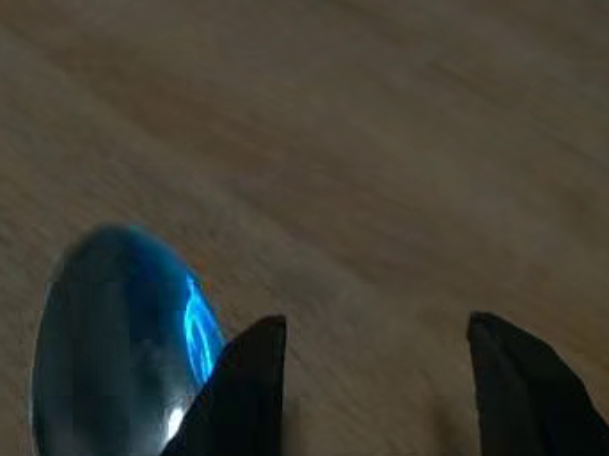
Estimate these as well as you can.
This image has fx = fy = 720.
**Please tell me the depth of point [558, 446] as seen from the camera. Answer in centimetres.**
Roughly 7.4 cm.

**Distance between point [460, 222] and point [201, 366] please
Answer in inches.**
3.9 in

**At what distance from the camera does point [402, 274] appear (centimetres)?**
It's about 17.6 cm away.

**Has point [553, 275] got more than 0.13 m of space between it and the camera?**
Yes

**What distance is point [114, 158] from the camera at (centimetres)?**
The camera is 18.2 cm from point [114, 158].

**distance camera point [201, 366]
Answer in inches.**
The depth is 4.6 in.

